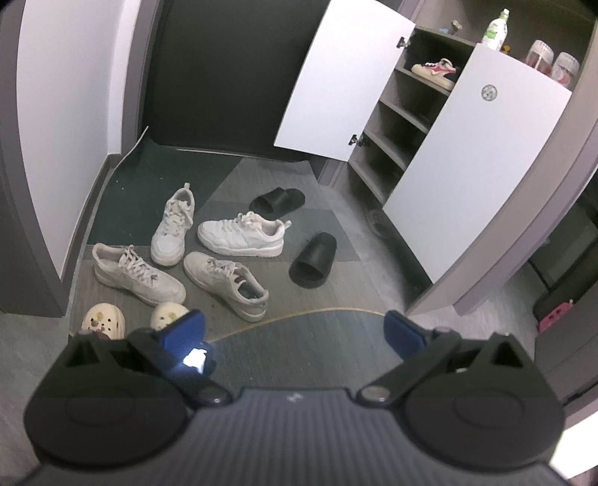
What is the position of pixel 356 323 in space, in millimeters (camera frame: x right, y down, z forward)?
(190, 236, 850)

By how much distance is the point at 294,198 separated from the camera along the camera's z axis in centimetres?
114.0

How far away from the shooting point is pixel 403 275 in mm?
1110

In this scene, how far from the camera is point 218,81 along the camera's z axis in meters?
1.02

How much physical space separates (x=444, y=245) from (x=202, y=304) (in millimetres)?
762

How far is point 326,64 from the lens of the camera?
3.052 feet

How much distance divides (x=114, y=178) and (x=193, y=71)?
22.02 inches

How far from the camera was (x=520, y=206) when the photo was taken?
2.065 feet

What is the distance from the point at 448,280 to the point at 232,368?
71.9 centimetres

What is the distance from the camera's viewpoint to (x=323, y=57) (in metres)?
0.90

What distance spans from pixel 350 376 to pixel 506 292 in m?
1.37

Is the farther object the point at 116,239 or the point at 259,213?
the point at 259,213

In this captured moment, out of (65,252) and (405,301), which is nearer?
(65,252)

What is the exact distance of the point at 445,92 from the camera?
77.6 cm

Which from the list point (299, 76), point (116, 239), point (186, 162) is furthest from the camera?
point (186, 162)

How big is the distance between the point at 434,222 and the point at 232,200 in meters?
0.75

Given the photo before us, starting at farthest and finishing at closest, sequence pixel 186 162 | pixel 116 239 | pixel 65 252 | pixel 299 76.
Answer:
pixel 186 162 → pixel 299 76 → pixel 116 239 → pixel 65 252

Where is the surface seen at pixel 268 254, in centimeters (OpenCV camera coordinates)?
(-9.3, 1.9, 90.2)

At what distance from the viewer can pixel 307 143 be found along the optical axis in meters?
1.20

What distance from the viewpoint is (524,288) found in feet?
5.08

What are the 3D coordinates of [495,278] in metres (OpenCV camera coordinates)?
(0.814, 0.122, 0.920)

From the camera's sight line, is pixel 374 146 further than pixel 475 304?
Yes

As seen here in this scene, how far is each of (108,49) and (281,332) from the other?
1072mm
